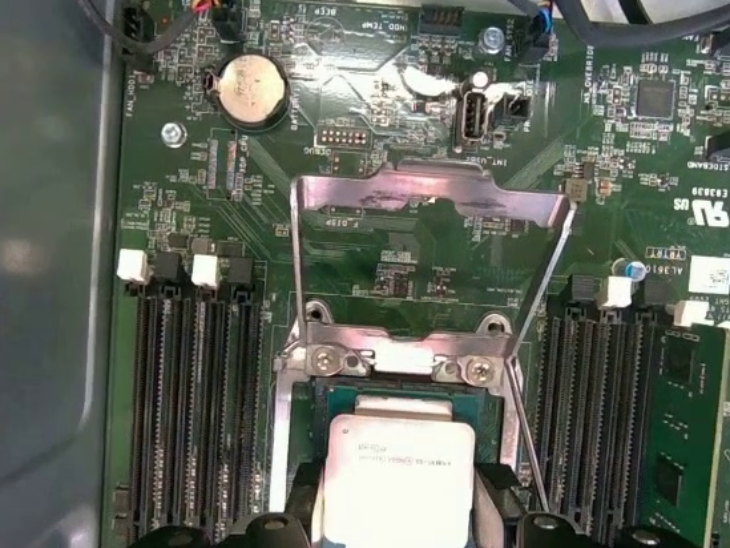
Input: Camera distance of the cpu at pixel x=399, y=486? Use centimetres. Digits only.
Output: 15.4
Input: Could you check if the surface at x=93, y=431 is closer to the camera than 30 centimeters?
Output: yes
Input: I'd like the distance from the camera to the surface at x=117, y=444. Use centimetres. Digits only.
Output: 16.4
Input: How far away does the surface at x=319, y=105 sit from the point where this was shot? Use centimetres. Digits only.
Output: 16.3
